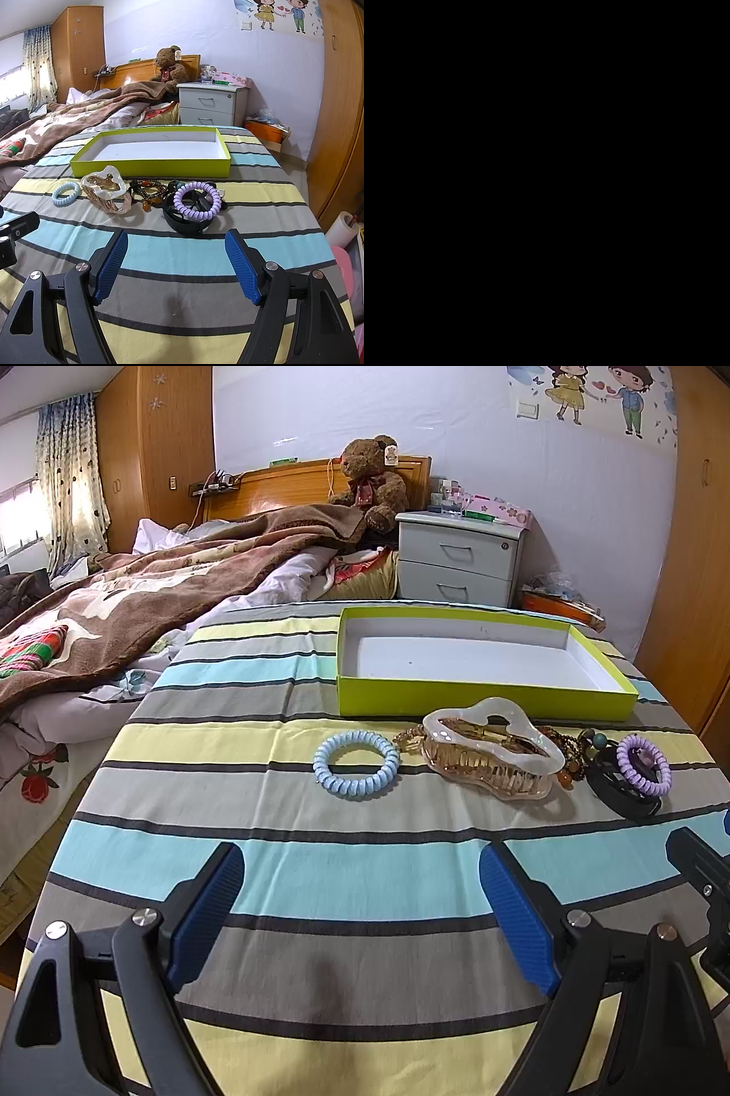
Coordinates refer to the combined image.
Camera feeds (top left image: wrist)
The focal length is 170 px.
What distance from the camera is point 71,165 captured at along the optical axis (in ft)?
0.862

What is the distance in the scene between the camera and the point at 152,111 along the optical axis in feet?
3.444

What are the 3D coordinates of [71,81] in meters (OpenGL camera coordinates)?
(-1.392, 1.302, -1.589)

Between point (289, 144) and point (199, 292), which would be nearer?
point (199, 292)

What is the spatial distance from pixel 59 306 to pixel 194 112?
3.820 ft

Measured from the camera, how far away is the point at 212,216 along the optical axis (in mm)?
176

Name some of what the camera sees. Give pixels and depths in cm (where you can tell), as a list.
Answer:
- black band (186, 220)
- paper roll (344, 228)
- empty lime-green box (148, 167): 26.1 cm
- wooden wardrobe (357, 112)
- purple coil hair tie (197, 203)
- brown bead bracelet (148, 192)

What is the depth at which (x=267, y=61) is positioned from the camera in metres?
1.001

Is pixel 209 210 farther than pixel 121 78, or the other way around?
pixel 121 78

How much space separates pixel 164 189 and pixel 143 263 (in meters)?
0.112

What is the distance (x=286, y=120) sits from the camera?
1.167 meters

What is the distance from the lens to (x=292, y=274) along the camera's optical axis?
0.219 ft

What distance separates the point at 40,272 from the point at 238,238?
4.57 inches

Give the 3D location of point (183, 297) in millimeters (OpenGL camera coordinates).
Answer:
(2, -101, -126)

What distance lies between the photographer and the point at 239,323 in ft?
0.335

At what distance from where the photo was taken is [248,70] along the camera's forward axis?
3.689ft

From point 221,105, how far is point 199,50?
2.534ft

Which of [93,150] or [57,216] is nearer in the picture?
[57,216]
